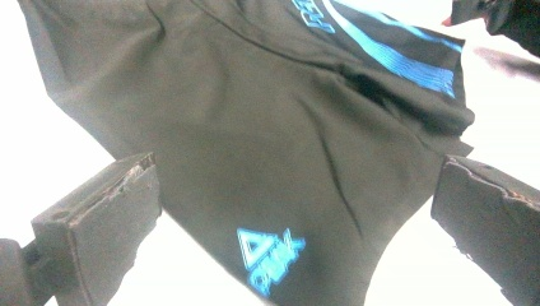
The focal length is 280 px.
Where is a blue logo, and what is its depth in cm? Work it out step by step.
Position in the image: (269, 253)
Opposite edges: (237, 233), (287, 269)
Apparent size = √((287 - 237)² + (269 - 233)²) = 62 px
Real size ≈ 3.2 cm
Depth = focal length × real size / apparent size = 280 × 3.2 / 62 = 14.5 cm
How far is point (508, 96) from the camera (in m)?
0.30
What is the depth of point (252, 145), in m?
0.18
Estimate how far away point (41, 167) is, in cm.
15.3
